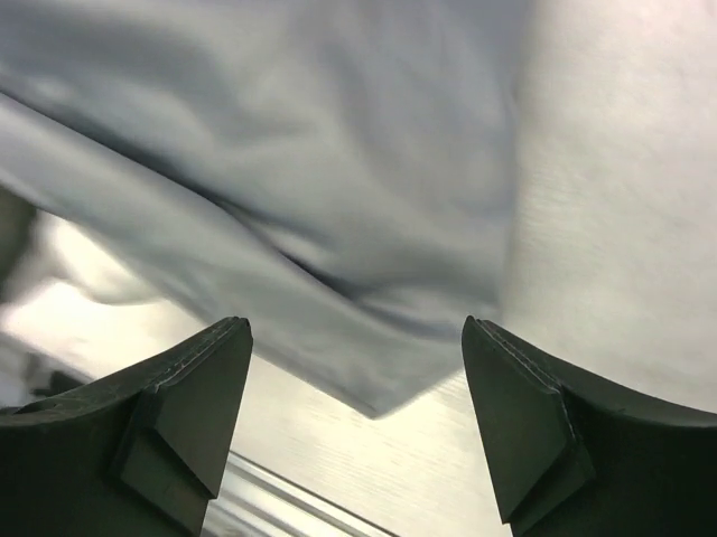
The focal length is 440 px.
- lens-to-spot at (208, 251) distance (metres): 0.181
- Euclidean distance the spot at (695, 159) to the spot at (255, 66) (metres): 0.297
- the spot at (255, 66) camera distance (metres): 0.157
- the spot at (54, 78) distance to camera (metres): 0.159
